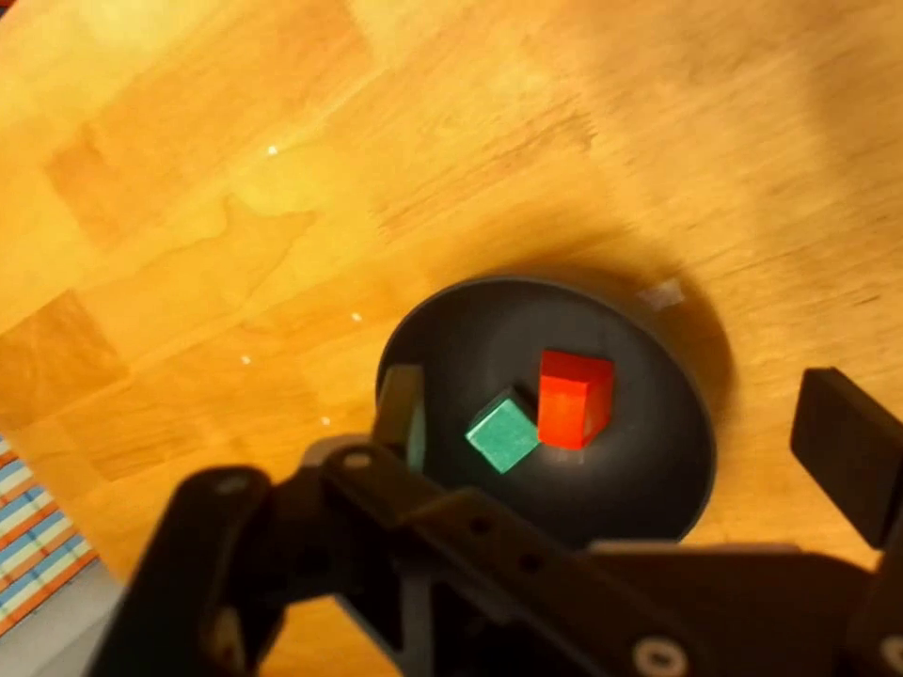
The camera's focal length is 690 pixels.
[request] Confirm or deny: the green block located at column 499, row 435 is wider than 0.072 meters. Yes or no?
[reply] no
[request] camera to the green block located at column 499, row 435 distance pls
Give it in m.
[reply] roughly 0.388 meters
